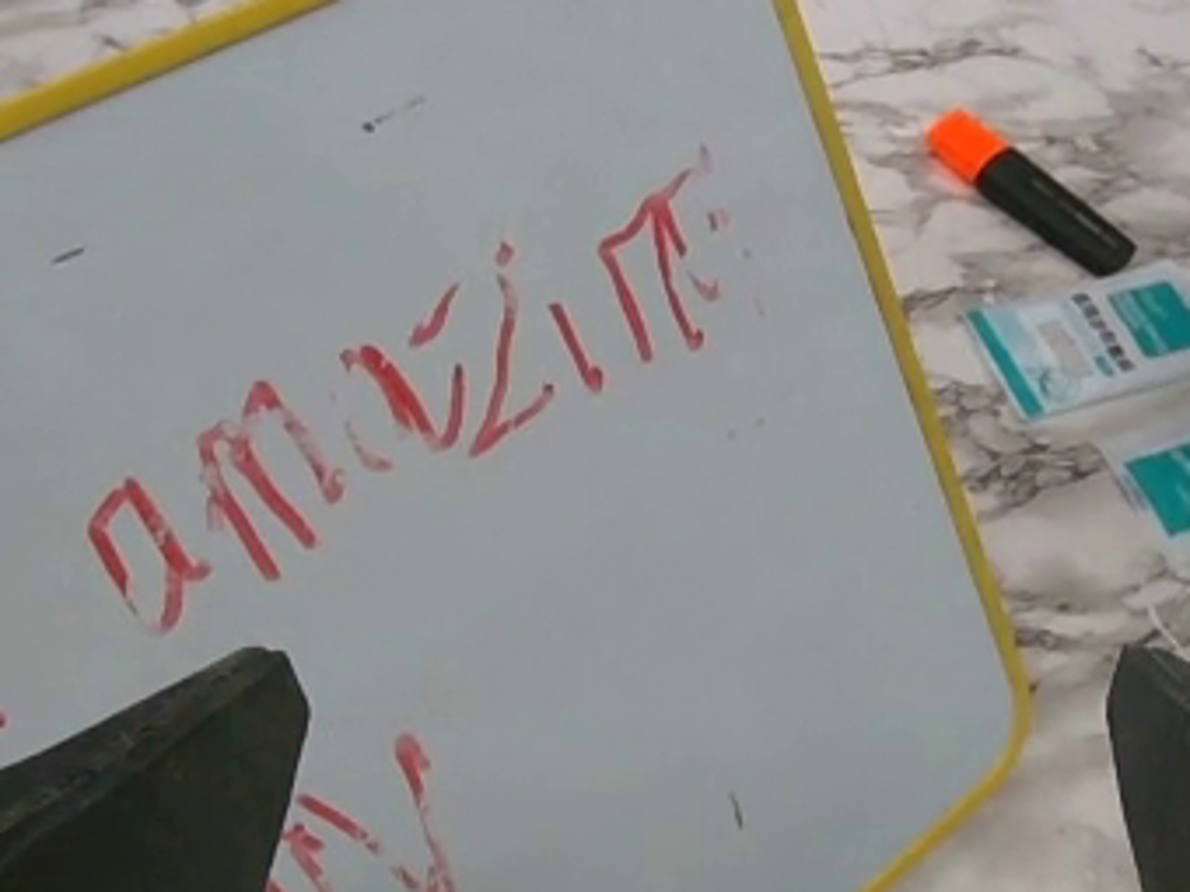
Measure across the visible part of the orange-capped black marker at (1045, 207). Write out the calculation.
True size ≈ 10.7 cm
Endpoints: (935, 123), (1122, 266)
Apparent size = √((1122 − 935)² + (266 − 123)²) = 235 px
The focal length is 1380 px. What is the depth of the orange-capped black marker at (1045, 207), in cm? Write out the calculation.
Distance = focal length × true size ÷ apparent size = 1380 × 10.7 ÷ 235 = 62.8 cm
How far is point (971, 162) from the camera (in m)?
0.605
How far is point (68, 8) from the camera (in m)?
0.633
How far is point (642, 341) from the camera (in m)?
0.322
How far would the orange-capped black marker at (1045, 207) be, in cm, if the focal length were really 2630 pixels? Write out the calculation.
Distance = focal length × true size ÷ apparent size = 2630 × 10.7 ÷ 235 = 119.7 cm
